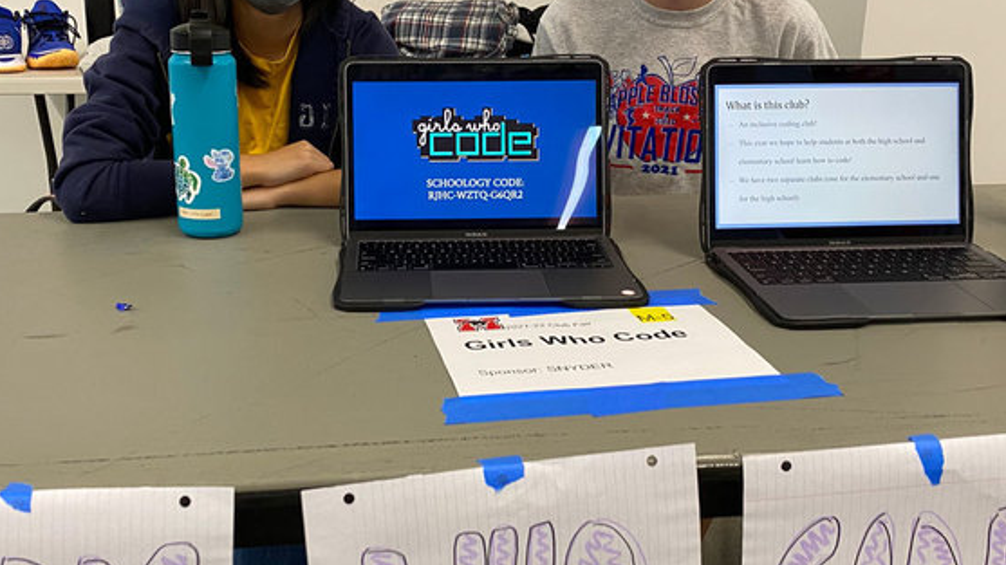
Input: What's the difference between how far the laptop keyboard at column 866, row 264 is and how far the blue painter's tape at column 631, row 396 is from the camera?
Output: About 0.8 ft.
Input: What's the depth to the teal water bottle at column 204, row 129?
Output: About 4.5 ft.
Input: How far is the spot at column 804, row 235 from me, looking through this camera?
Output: About 4.4 ft.
